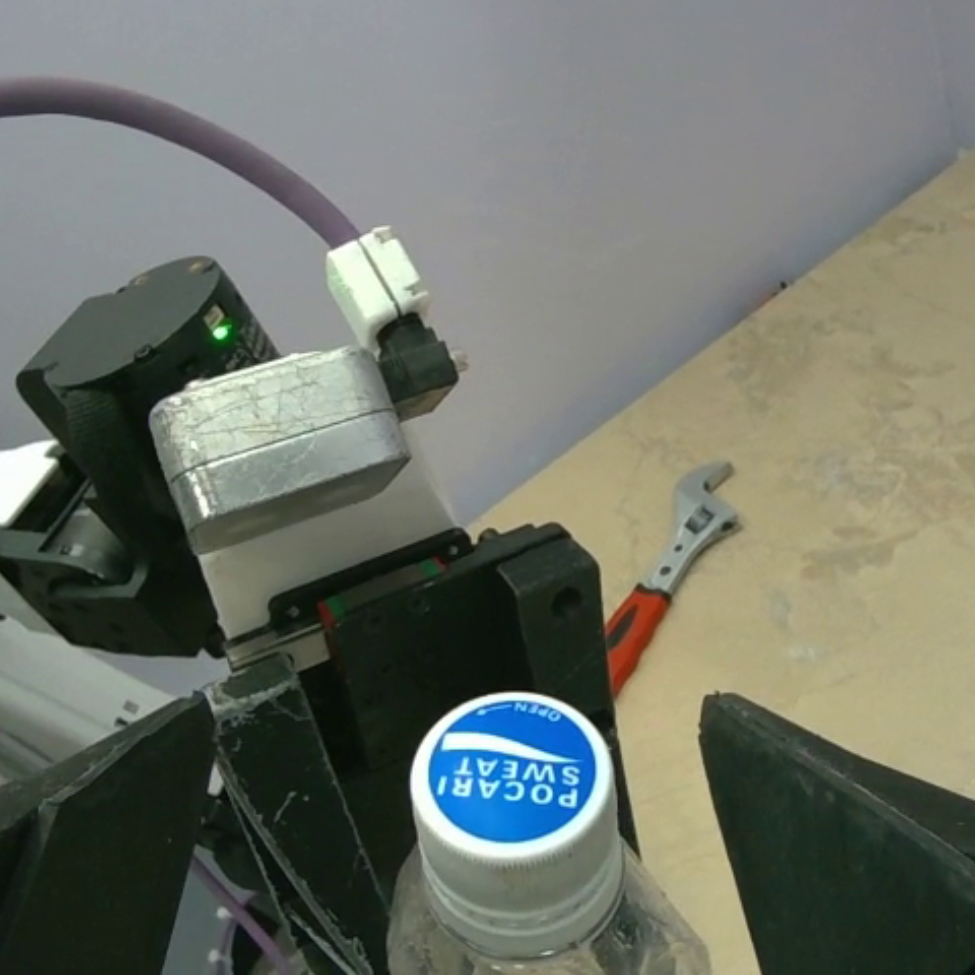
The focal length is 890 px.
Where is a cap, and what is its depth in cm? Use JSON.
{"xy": [510, 787], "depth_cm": 11.8}
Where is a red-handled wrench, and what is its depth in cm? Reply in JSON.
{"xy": [709, 518], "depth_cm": 65.6}
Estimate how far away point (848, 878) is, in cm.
9.0
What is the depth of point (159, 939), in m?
0.115
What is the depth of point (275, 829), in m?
0.183
